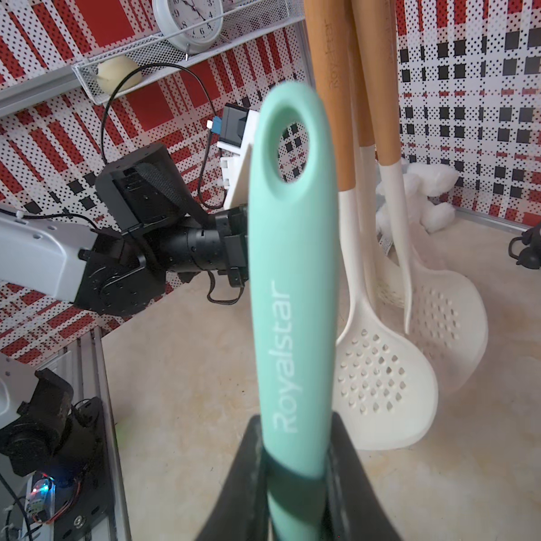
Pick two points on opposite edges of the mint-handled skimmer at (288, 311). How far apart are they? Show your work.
True size ~ 2.1 cm
Opposite edges: (252, 311), (337, 311)
Size in pixels = 337 - 252 = 85 px
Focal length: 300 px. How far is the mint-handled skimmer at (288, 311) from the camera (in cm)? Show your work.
Depth = focal length * true size / size in pixels = 300 * 2.1 / 85 = 7.4 cm
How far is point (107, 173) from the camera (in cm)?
26.9
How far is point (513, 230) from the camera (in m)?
0.552
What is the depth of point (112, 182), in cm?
27.3
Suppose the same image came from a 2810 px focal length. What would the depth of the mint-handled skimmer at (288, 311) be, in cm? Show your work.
Depth = focal length * true size / size in pixels = 2810 * 2.1 / 85 = 69.4 cm
